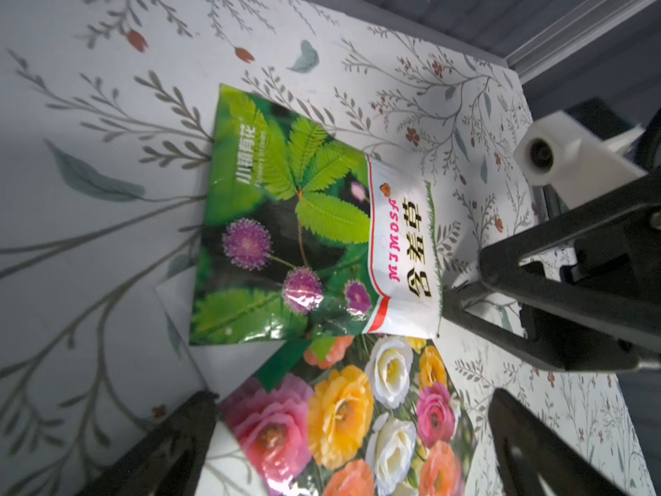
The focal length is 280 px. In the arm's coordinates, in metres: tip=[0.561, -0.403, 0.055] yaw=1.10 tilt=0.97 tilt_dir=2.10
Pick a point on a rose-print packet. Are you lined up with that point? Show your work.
Rose-print packet: at (361, 413)
Spot straight below the gripper: (300, 392)
Gap right in the image ~ 0.034 m
Gap up in the image ~ -0.012 m
Image right, in the arm's axes = (cos(yaw), sin(yaw)) = (cos(1.10), sin(1.10)) = (0.454, 0.891)
Image up, in the arm's axes = (-sin(yaw), cos(yaw)) = (-0.891, 0.454)
Move = gap right * image right + gap up * image up = 0.034 * (0.454, 0.891) + (-0.012) * (-0.891, 0.454) = (0.026, 0.025) m
Goal = tip + move = (0.561, -0.403) + (0.026, 0.025) = (0.587, -0.378) m
Distance to move = sqrt(0.026**2 + 0.025**2) = 0.036 m
Lined up (within 0.02 m)? 0.036 >= 0.02, so no
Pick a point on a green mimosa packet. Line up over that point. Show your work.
Green mimosa packet: at (288, 215)
Spot straight below the gripper: (300, 392)
Gap right in the image ~ -0.014 m
Gap up in the image ~ 0.069 m
Image right, in the arm's axes = (cos(yaw), sin(yaw)) = (cos(1.10), sin(1.10)) = (0.454, 0.891)
Image up, in the arm's axes = (-sin(yaw), cos(yaw)) = (-0.891, 0.454)
Move = gap right * image right + gap up * image up = -0.014 * (0.454, 0.891) + 0.069 * (-0.891, 0.454) = (-0.068, 0.019) m
Goal = tip + move = (0.561, -0.403) + (-0.068, 0.019) = (0.493, -0.384) m
Distance to move = sqrt((-0.068)**2 + 0.019**2) = 0.071 m
Lined up before the move (within 0.02 m)? 0.071 >= 0.02, so no
